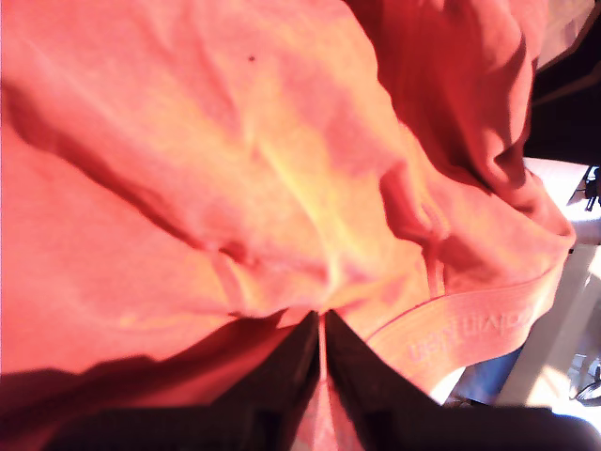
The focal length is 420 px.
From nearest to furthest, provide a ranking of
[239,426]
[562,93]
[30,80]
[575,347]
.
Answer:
[239,426] < [30,80] < [562,93] < [575,347]

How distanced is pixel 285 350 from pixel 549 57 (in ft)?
1.112

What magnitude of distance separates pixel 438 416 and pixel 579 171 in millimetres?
426

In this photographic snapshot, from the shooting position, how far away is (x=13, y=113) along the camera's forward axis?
0.332 ft

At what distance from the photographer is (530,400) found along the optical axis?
0.316 m

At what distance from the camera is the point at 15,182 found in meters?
0.104

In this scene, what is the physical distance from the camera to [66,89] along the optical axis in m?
0.106

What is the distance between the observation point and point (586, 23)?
0.779ft

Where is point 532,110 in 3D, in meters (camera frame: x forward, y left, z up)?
(0.212, -0.110, 0.061)

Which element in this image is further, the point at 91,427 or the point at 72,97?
the point at 72,97

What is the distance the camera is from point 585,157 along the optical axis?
0.207 meters

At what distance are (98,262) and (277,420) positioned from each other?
81 mm

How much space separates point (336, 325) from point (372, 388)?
0.034 meters

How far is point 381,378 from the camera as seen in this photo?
89mm

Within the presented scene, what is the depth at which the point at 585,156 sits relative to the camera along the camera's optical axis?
0.207 meters

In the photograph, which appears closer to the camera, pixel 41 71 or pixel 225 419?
pixel 225 419

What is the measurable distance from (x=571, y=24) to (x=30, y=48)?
0.406 m

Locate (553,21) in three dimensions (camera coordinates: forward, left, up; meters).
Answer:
(0.330, -0.188, 0.166)

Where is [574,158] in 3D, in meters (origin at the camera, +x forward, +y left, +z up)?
(0.210, -0.129, 0.037)

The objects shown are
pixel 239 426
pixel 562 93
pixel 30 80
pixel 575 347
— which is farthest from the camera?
pixel 575 347

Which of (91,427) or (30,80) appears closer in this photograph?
(91,427)

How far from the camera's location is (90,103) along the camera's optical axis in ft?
0.364

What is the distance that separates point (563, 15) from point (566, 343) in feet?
0.882
